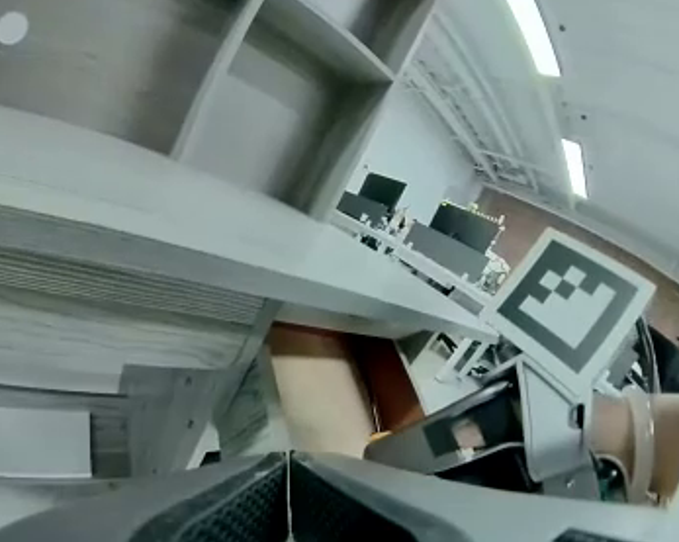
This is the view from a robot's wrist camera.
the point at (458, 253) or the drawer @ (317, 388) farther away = the point at (458, 253)
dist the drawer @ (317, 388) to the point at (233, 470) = 200 mm
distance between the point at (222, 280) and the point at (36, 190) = 66 mm
